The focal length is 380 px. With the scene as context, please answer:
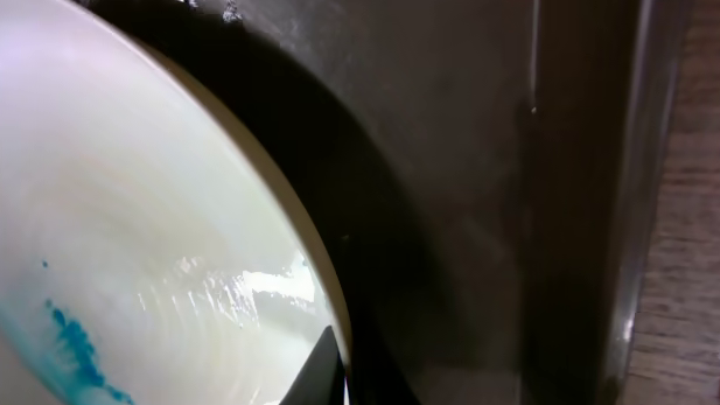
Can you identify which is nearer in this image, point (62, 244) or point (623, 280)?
point (623, 280)

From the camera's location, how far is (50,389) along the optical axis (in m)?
0.148

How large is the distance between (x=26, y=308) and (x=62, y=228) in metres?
0.047

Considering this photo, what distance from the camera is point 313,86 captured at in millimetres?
79

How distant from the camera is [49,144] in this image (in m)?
0.109

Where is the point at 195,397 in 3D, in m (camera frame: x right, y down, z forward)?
(-0.054, 0.064, 0.122)

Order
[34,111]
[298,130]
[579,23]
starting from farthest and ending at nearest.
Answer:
[34,111]
[298,130]
[579,23]

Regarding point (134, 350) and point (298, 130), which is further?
point (134, 350)

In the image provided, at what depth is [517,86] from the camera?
68mm

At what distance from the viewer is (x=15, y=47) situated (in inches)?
3.91

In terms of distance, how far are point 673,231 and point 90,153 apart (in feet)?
0.459

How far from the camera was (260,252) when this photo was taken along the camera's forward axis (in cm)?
9.7

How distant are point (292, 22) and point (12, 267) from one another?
0.458 feet

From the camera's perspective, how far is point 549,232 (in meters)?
0.076

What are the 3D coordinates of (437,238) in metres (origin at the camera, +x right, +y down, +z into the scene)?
(0.017, 0.008, 0.083)

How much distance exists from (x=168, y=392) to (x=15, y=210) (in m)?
0.080

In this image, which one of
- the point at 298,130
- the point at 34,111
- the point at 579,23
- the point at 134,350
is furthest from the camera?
the point at 134,350

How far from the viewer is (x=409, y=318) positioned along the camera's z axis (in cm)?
9.3

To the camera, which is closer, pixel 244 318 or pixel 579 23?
pixel 579 23

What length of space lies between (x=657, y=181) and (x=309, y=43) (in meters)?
0.069

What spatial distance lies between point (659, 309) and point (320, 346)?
0.222 ft

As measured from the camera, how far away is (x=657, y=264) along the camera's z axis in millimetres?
72

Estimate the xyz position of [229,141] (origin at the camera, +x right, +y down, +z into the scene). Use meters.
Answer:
(-0.031, -0.014, 0.088)
